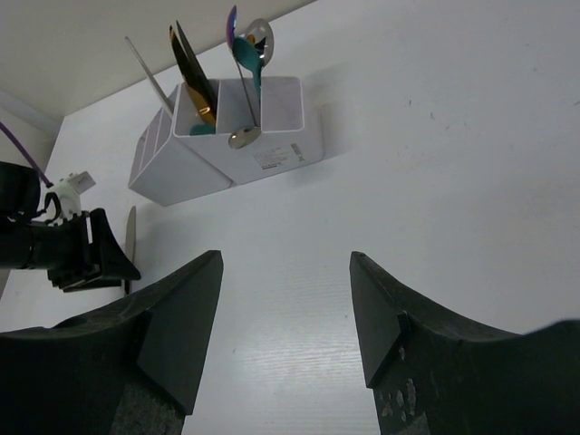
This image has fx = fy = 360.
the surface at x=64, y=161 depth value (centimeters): 80.2
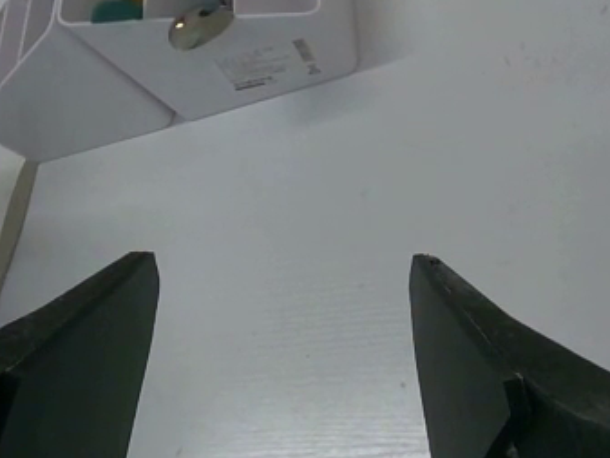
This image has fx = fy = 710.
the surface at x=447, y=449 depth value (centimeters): 11.2
